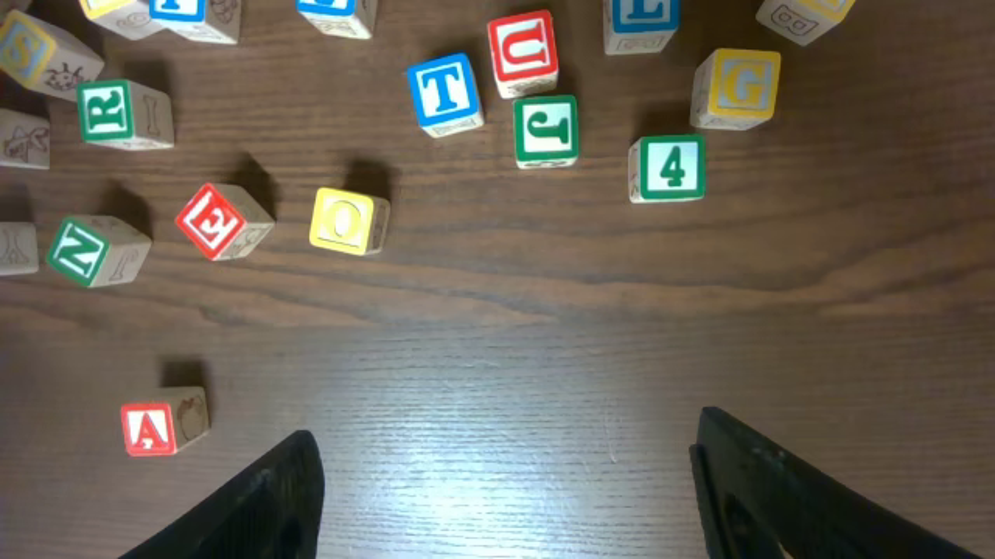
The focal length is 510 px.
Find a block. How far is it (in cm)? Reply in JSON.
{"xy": [734, 98], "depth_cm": 23.2}
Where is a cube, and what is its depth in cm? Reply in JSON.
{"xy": [664, 156], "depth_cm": 23.8}
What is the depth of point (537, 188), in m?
0.27
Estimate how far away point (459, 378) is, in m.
0.29
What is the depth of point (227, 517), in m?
0.07
